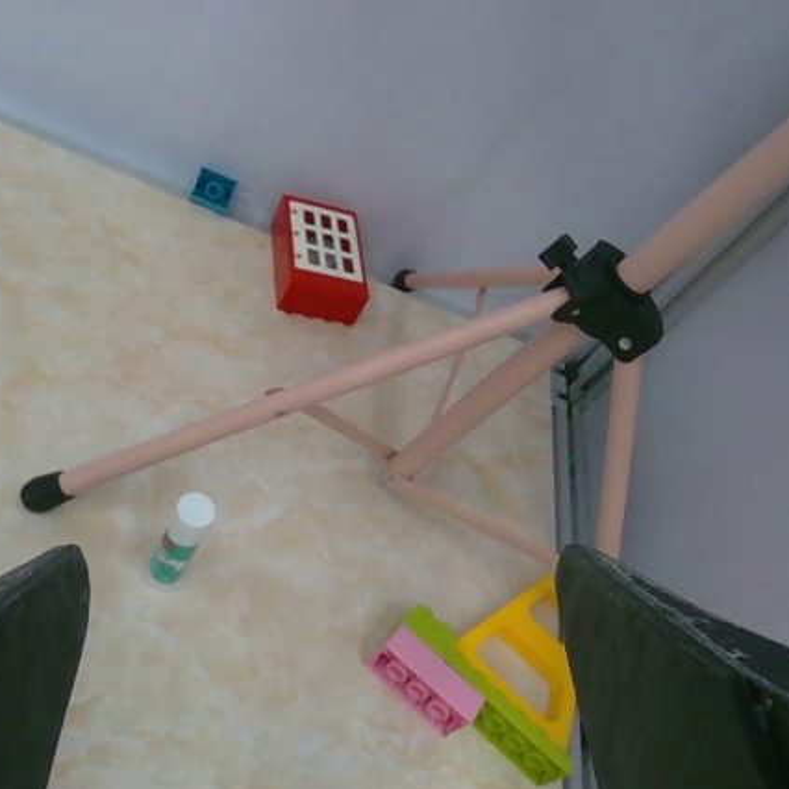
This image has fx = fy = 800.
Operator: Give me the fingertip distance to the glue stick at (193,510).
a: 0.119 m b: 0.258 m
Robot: b
